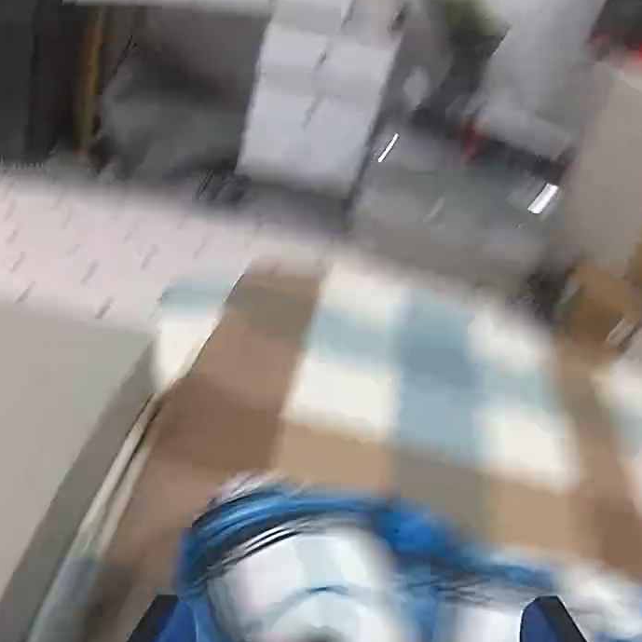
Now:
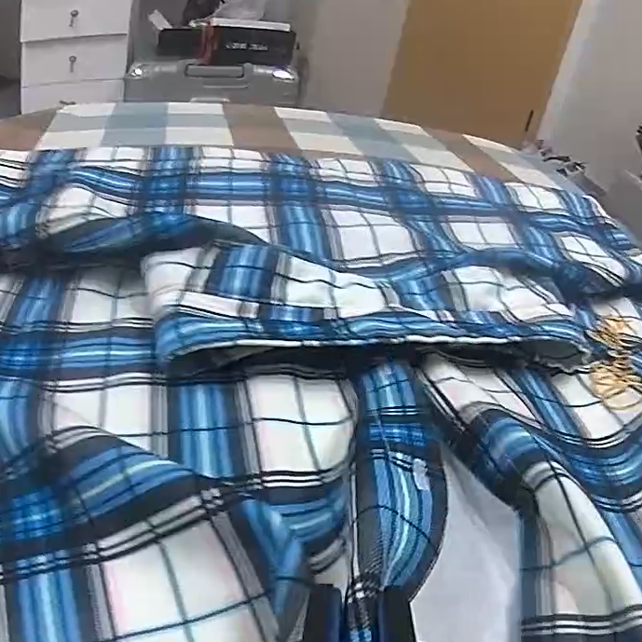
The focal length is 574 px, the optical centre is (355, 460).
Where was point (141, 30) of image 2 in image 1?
[392, 98]
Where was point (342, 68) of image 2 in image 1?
[602, 204]
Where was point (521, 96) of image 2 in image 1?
out of view
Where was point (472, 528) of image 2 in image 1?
out of view
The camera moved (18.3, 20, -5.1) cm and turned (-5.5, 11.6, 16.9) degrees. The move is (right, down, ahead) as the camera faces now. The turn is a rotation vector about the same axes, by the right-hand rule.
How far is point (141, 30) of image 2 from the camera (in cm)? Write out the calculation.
Match in image 1: (392, 98)
Lens distortion: too large to triangulate
Estimated depth ≈ 119.4 cm
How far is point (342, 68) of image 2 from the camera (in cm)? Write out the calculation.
Match in image 1: (602, 204)
Lens distortion: too large to triangulate
Estimated depth ≈ 136.5 cm
